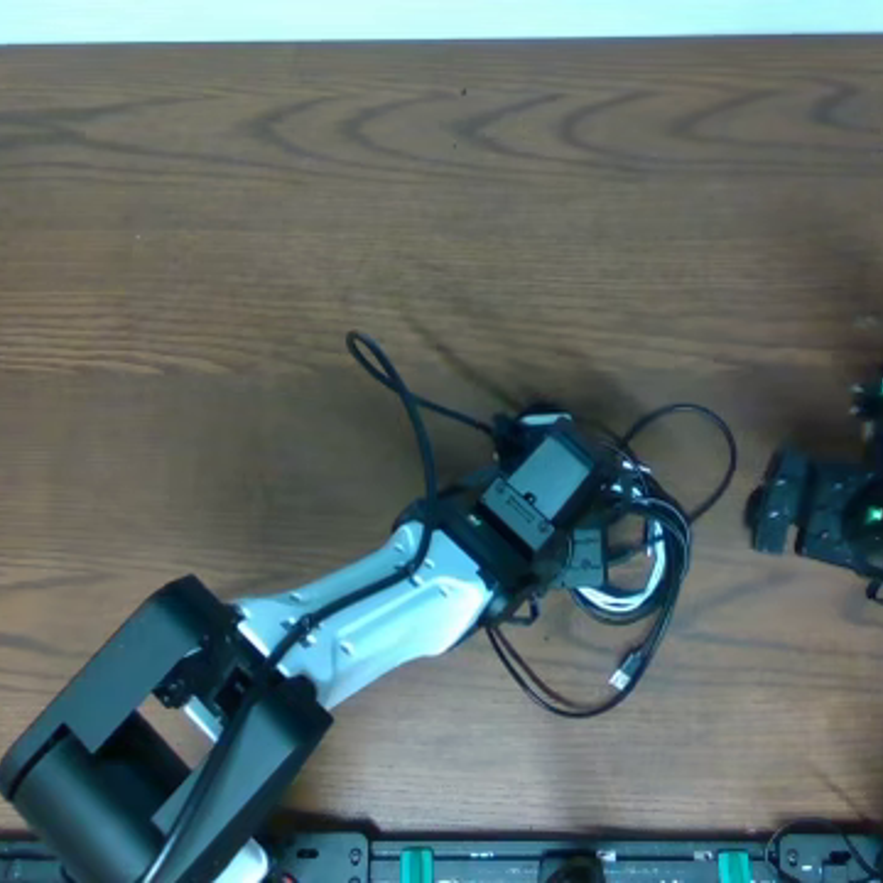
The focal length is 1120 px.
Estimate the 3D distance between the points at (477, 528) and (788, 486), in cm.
21.5
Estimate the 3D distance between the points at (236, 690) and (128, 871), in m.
0.08
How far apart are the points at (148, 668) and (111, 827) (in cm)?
6.4
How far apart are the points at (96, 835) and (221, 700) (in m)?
0.07
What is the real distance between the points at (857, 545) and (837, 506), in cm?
2.7
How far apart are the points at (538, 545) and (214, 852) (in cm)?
29.0
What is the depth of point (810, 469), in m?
0.73
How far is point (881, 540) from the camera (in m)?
0.67
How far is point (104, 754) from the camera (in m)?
0.46
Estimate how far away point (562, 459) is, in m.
0.68
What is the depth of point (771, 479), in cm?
72.7
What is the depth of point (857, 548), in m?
0.70
